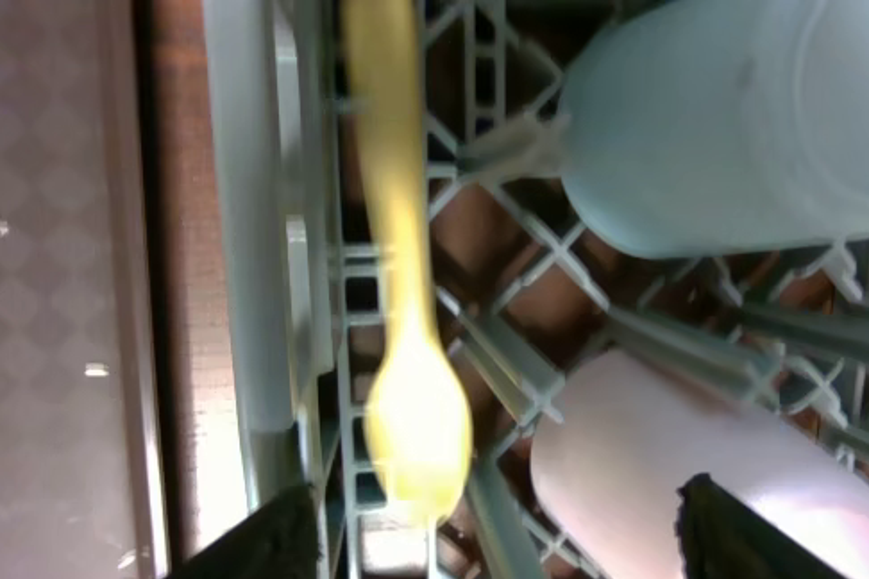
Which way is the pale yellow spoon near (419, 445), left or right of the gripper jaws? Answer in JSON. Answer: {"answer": "left"}
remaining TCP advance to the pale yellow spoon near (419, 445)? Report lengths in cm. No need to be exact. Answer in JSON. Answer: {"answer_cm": 7}
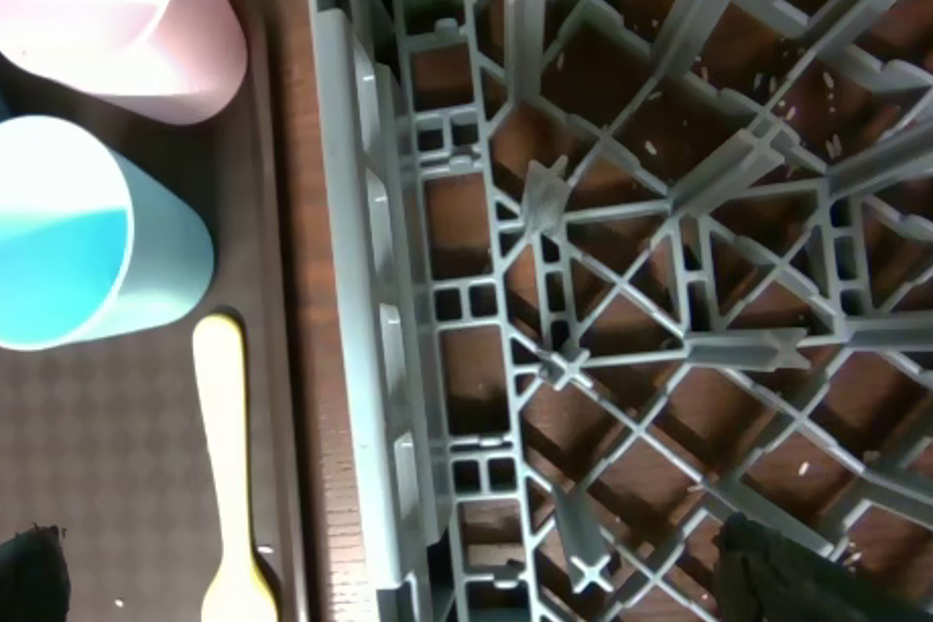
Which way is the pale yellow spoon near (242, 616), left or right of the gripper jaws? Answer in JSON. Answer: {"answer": "left"}
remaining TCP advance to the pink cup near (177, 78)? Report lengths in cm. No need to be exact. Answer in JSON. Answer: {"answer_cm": 18}
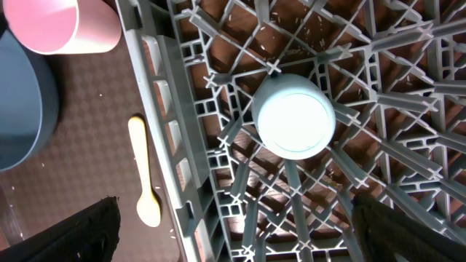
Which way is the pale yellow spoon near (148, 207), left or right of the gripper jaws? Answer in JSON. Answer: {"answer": "left"}
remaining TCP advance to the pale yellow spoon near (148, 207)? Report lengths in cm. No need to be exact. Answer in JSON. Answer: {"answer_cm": 18}
